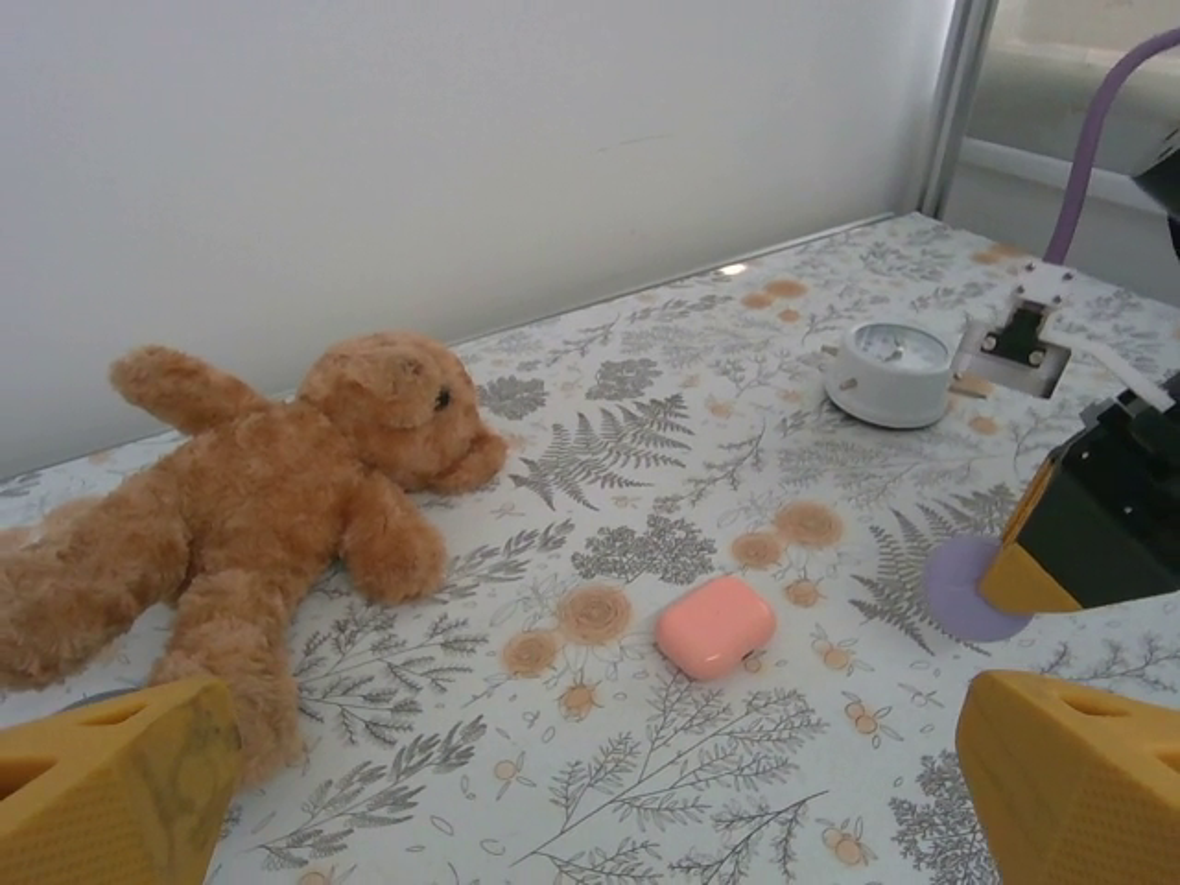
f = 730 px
Compute the depth of the teddy bear at [277, 489] in camera coordinates.
(A) 39.2 cm
(B) 24.4 cm
-> (A)
How wide should I open the fingers to get around the small white clock at [887, 377]?
(A) 4.9 cm
(B) 7.9 cm
(C) 12.7 cm
(D) 20.4 cm
-> (B)
Could you estimate how far the small white clock at [887, 377] is from the camera?
(A) 103.1 cm
(B) 49.8 cm
(C) 213.6 cm
-> (B)
